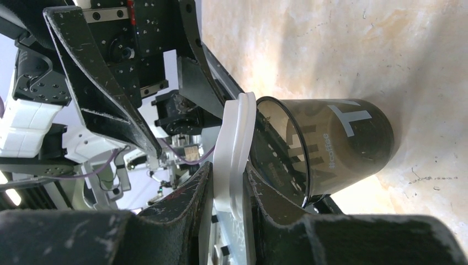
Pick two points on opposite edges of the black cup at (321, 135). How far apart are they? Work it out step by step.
Physical size ~ 6.8 cm
Opposite edges: (320, 198), (323, 100)
Apparent size = sqrt((323 - 320)**2 + (198 - 100)**2) = 98 px
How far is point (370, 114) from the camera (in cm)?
17.2
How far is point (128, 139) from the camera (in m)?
0.203
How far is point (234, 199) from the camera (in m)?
0.133
